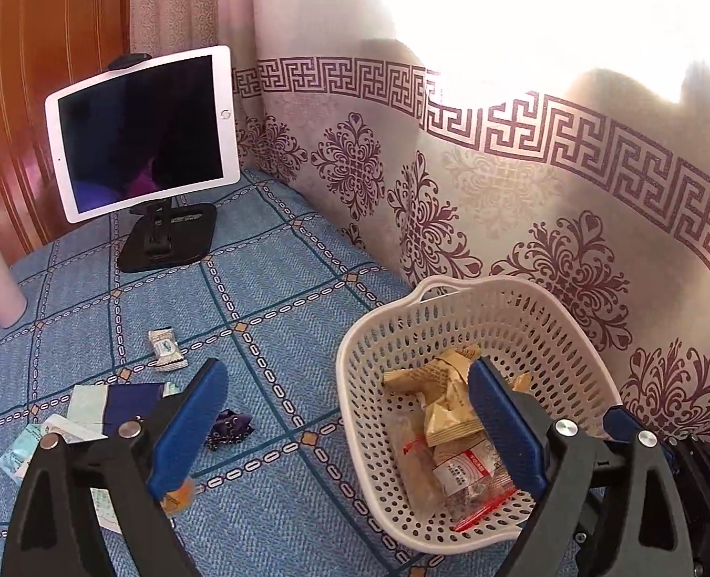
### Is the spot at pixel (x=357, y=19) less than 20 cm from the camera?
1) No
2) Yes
1

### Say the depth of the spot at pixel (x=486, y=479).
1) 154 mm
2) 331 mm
1

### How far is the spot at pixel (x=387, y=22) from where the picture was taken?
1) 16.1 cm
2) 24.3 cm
2

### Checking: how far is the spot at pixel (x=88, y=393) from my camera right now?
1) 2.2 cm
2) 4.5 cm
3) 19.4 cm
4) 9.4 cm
3

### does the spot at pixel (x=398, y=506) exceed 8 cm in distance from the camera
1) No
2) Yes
2

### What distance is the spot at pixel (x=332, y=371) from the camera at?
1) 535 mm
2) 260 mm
2

